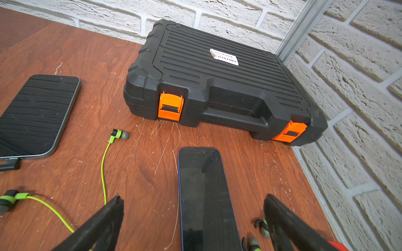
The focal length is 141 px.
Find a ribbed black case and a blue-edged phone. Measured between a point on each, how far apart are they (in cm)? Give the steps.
Ribbed black case: pixel (217, 75), depth ≈ 24.2 cm
Blue-edged phone: pixel (204, 195), depth ≈ 18.9 cm
Gap in the image plane ≈ 16.9 cm
Depth gap = 24.2 - 18.9 = 5.3 cm
Distance = √(gap in the image plane² + depth gap²) = √(16.9² + 5.3²) = 17.7 cm
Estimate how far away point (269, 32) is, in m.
0.41
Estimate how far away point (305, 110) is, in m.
0.26
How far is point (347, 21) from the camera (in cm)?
27.8
